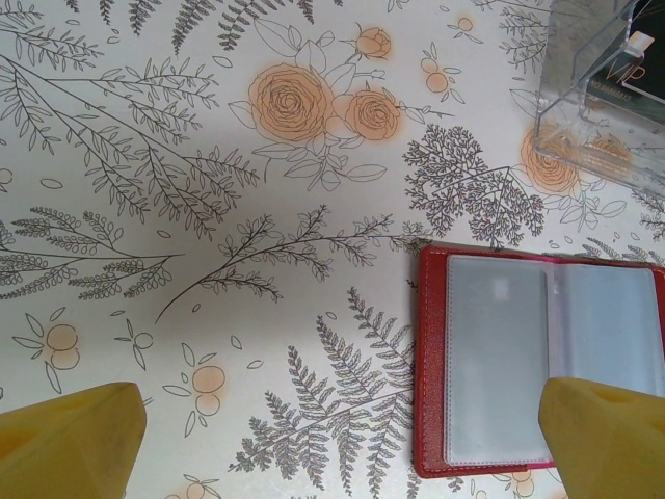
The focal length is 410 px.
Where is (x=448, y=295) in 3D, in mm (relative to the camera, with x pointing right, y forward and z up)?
(53, 189, -21)

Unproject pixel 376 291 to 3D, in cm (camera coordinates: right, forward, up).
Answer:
(1.9, 19.0, -1.9)

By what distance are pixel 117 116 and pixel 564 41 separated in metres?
0.251

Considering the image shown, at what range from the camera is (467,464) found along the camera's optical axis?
7.15 inches

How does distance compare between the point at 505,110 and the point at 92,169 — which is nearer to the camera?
the point at 92,169

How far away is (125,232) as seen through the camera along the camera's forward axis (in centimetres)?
16.6

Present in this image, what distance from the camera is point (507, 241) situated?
0.212 metres

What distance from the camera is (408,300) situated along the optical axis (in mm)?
193

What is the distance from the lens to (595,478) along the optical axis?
75 millimetres

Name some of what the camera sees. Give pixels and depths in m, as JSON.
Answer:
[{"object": "rack", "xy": [597, 94], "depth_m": 0.205}, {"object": "dark card", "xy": [623, 88], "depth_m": 0.203}]

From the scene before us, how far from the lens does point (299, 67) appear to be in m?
0.196

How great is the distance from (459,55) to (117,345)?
0.722ft

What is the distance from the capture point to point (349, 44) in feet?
0.670

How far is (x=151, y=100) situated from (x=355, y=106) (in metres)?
0.094

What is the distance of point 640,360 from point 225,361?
0.217m

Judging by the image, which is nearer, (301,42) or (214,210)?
(214,210)

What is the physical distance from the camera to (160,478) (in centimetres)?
15.7

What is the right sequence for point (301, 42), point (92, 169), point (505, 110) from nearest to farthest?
point (92, 169)
point (301, 42)
point (505, 110)
